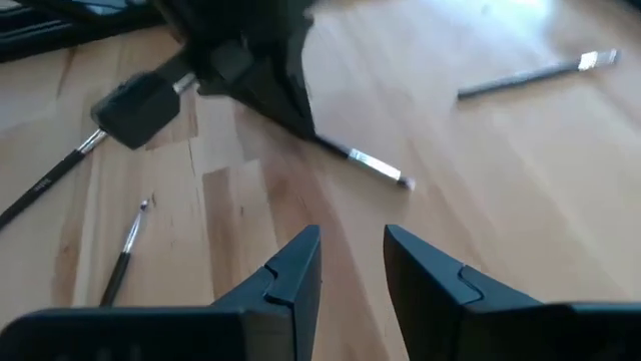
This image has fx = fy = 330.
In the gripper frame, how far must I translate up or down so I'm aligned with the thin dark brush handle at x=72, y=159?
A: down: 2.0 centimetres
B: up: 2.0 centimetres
A
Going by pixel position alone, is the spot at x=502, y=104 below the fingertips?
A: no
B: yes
A
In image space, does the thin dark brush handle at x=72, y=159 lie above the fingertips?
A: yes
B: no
A
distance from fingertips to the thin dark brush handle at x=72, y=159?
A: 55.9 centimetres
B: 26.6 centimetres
B
